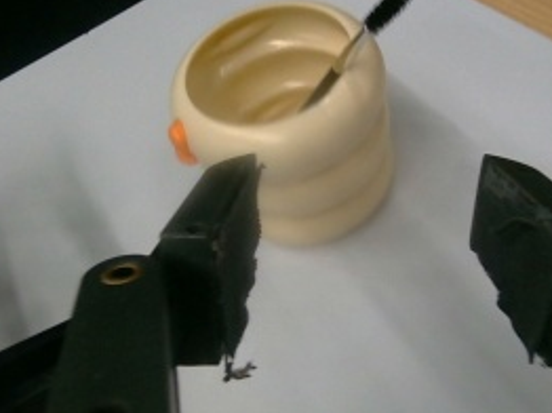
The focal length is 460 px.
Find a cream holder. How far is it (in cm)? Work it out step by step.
Location: (251, 68)
Edges: (268, 4), (291, 243)
Span in the image = sqrt((291 - 268)^2 + (243 - 4)^2) = 240 px
Real span: about 12.4 cm
Distance = focal length * real span / span in the image = 460 * 12.4 / 240 = 23.8 cm
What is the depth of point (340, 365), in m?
0.22
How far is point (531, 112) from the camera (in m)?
0.28
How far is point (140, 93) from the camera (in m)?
0.36
